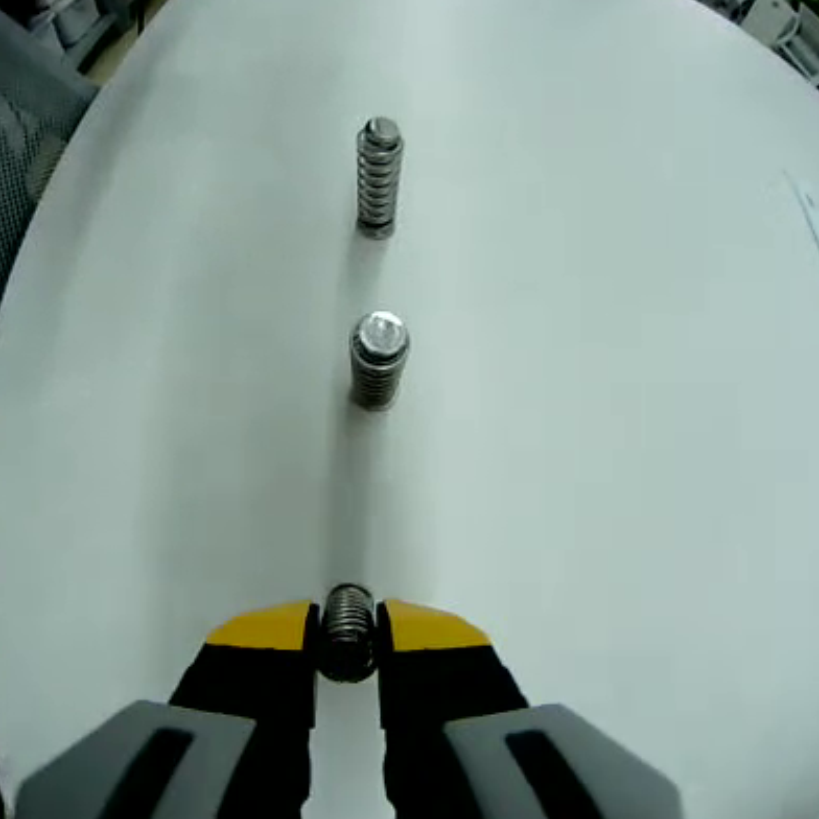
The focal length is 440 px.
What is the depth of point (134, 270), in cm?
18.2
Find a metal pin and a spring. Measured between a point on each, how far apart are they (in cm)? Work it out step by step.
Metal pin: at (379, 339), depth ~ 10.9 cm
Spring: at (379, 143), depth ~ 12.7 cm
Difference in the image plane ~ 6.9 cm
Depth difference = 12.7 - 10.9 = 1.8 cm
Straight-line distance = sqrt(difference in the image plane**2 + depth difference**2) = sqrt(6.9**2 + 1.8**2) = 7.1 cm
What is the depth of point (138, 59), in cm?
22.9
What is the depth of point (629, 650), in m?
0.138
